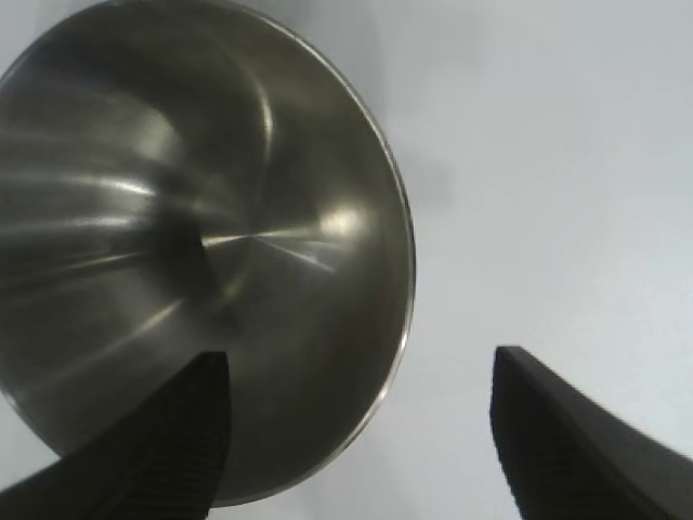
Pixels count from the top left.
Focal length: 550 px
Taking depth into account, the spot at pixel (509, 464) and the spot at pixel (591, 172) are 8.1 inches apart.
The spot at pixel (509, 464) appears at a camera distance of 4.4 inches.
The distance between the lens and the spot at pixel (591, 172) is 10.9 inches.
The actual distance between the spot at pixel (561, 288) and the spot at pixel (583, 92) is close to 3.9 inches.
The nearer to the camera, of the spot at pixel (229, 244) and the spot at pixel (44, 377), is the spot at pixel (44, 377).
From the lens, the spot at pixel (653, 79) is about 10.5 inches away.
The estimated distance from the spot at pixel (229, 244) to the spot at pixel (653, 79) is 8.8 inches.
